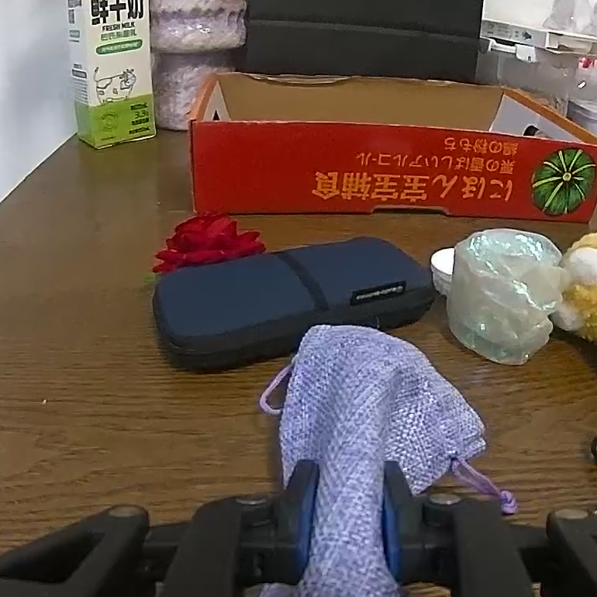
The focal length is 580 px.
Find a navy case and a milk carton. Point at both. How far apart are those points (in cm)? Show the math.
Navy case: at (234, 313), depth ≈ 26.0 cm
Milk carton: at (109, 15), depth ≈ 48.0 cm
Difference in the image plane ≈ 35.8 cm
Depth difference = 48.0 − 26.0 = 22.0 cm
Distance = √(difference in the image plane² + depth difference²) = √(35.8² + 22.0²) = 42.0 cm
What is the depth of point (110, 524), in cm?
8.7
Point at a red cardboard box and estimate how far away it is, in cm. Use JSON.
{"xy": [277, 145], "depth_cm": 38.2}
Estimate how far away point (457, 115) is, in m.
0.610
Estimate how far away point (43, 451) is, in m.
0.211
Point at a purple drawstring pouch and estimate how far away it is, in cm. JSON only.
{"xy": [367, 401], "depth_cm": 15.8}
